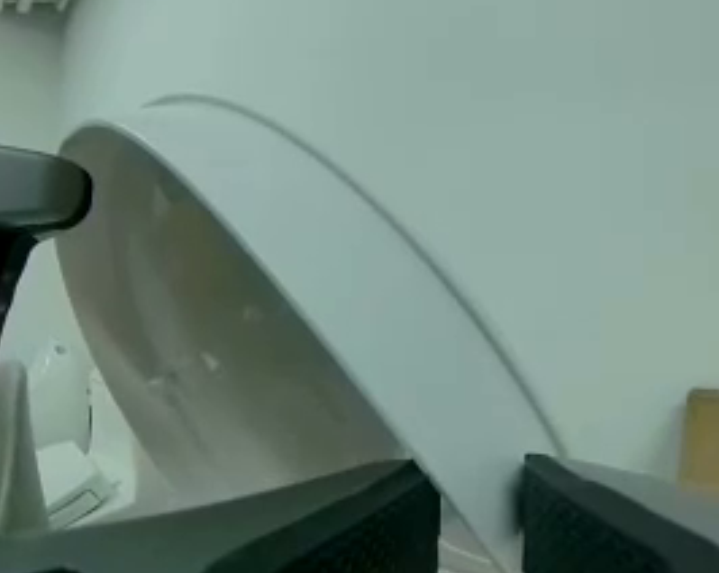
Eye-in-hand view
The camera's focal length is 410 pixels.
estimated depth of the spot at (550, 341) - 0.55 m.
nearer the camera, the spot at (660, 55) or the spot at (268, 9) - The spot at (660, 55).
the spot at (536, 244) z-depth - 0.54 m.
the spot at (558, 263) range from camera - 0.52 m.
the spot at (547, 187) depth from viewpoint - 0.51 m.
